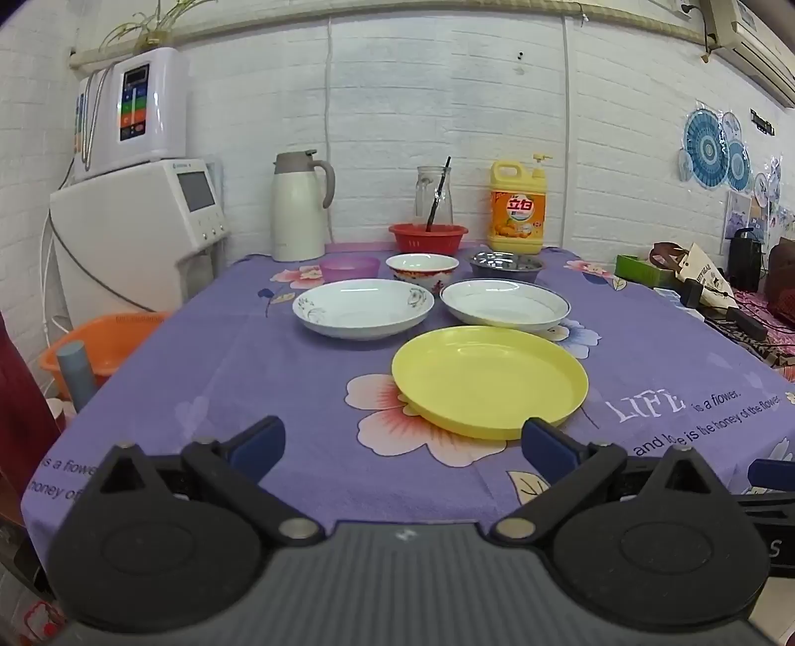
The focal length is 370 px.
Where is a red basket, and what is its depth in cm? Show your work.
Pixel: (442, 238)
Opposite edges: (396, 238), (461, 240)
Size in the image = √((461 - 396)² + (240 - 238)²) = 65 px
True size ≈ 14.6 cm
Depth = focal length × true size / size in the image = 370 × 14.6 / 65 = 83.1 cm
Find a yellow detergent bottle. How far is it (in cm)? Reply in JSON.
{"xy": [517, 189], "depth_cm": 84.6}
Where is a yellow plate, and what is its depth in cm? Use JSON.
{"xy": [473, 380], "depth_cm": 34.9}
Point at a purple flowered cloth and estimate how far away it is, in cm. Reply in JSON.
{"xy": [233, 360], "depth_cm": 37.9}
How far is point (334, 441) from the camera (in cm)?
27.0
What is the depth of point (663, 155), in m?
0.94
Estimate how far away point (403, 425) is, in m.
0.29
